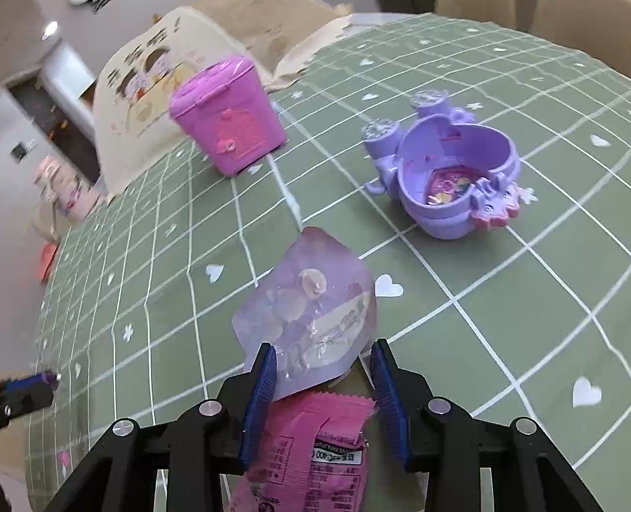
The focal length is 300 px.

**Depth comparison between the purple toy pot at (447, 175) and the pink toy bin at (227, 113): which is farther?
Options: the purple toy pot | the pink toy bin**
the pink toy bin

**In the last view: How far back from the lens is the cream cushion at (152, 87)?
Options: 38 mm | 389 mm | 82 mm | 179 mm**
389 mm

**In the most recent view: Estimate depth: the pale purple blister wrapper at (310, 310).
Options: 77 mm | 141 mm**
141 mm

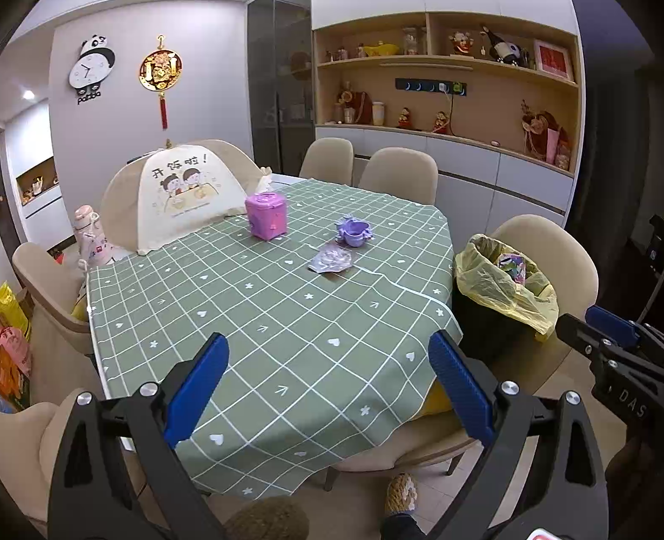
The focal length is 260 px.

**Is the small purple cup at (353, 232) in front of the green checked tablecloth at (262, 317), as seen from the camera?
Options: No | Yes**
No

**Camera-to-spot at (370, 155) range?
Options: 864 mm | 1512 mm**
1512 mm

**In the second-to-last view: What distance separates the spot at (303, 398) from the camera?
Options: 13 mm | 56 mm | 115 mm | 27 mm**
115 mm

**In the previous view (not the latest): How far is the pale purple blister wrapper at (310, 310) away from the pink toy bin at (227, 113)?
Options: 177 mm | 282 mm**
177 mm

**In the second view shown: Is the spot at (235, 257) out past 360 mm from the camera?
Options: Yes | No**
Yes

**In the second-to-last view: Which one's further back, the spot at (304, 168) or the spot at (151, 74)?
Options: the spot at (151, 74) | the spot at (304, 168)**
the spot at (151, 74)

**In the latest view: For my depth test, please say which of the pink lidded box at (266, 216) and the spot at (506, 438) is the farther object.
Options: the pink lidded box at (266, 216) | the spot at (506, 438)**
the pink lidded box at (266, 216)

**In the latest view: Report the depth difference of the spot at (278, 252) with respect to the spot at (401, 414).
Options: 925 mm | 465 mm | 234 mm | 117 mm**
234 mm

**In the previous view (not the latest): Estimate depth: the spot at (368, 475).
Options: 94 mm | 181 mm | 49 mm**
94 mm

